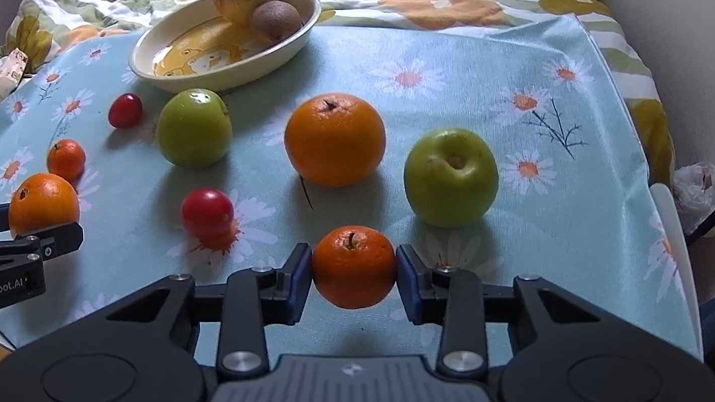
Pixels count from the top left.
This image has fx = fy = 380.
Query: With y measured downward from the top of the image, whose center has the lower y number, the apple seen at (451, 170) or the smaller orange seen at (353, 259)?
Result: The apple.
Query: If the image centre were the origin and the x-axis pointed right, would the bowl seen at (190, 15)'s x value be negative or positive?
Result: Negative.
